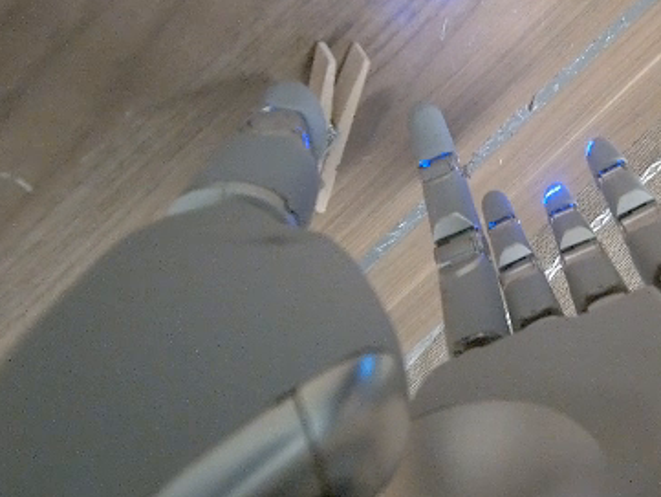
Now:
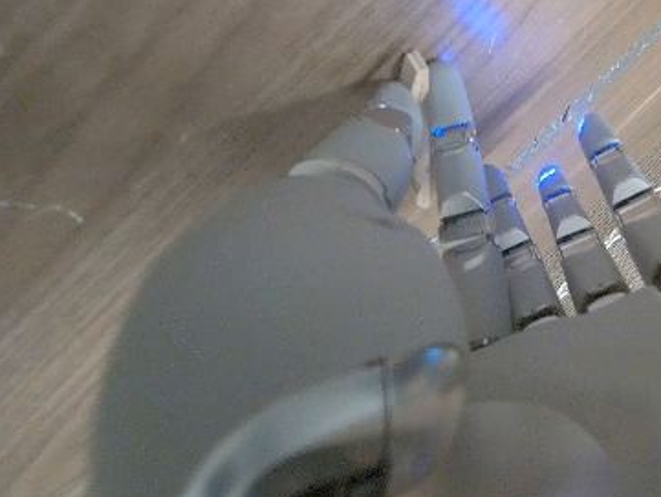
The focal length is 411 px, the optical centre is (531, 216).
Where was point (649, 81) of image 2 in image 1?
[618, 73]
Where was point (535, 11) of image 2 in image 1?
[486, 1]
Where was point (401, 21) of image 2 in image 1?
[344, 7]
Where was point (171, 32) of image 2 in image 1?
[107, 10]
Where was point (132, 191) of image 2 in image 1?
[81, 163]
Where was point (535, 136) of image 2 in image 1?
[500, 124]
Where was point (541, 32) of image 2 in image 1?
[494, 21]
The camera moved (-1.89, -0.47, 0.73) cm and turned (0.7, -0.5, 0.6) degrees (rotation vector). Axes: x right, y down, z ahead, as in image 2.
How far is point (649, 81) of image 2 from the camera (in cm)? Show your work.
Match in image 1: (618, 73)
Lens distortion: small, but non-square pixels can throw off triangulation
Depth by eye ≈ 29.4 cm
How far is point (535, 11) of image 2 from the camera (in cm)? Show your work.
Match in image 1: (486, 1)
Lens distortion: small, but non-square pixels can throw off triangulation
Depth by eye ≈ 15.7 cm
